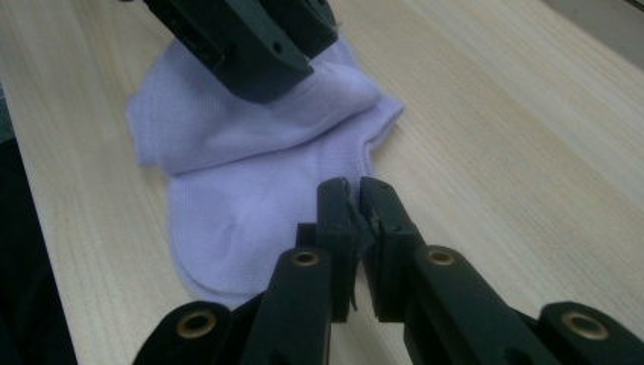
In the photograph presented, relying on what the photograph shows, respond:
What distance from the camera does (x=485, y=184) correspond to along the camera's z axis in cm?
12.4

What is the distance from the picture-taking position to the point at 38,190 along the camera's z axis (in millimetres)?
134

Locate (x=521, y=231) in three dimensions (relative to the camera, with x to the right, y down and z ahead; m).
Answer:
(0.071, 0.018, 0.116)

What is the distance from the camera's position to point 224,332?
0.166 feet

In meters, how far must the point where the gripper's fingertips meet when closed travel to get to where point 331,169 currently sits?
0.014

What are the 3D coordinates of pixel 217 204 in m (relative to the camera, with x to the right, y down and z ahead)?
(-0.033, 0.007, 0.104)

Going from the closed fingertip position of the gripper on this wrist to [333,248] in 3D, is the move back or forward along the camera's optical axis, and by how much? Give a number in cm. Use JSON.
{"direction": "back", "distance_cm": 4.2}

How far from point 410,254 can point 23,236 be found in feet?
0.911

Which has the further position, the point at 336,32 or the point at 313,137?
the point at 313,137

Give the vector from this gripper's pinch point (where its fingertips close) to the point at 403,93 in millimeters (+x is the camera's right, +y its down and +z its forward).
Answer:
(27, -45, 32)

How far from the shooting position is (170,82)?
0.100 metres

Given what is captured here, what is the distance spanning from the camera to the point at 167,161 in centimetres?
10.4

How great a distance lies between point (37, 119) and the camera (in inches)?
5.85

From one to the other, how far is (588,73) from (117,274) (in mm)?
207

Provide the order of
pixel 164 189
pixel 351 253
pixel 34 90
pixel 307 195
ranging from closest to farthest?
1. pixel 351 253
2. pixel 307 195
3. pixel 164 189
4. pixel 34 90

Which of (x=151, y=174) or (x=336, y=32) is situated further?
(x=151, y=174)

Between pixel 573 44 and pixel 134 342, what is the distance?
21.6 cm

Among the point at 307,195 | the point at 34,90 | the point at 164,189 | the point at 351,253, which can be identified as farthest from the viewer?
the point at 34,90

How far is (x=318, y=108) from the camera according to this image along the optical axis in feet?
0.331

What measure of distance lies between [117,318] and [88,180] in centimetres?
5.9

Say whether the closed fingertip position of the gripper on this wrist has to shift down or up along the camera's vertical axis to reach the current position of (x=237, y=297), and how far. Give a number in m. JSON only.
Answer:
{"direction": "down", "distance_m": 0.026}

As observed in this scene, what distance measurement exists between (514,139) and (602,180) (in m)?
0.034

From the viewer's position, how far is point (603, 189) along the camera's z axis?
0.397 ft

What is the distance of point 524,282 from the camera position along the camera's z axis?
0.110m

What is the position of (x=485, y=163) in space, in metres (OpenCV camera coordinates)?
(0.064, -0.007, 0.128)

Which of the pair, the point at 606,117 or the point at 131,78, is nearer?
the point at 606,117
